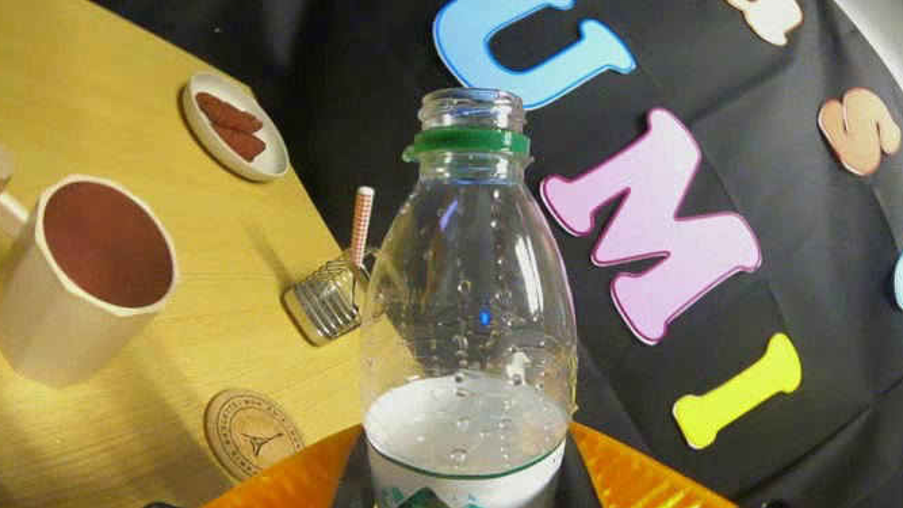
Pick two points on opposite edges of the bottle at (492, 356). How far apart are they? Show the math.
True span ≈ 5.4 cm
Edges: (362, 356), (576, 356)
Span in pixels = 576 − 362 = 214 px
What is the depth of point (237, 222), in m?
0.460
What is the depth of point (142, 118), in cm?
40.1
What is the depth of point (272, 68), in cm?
76.3
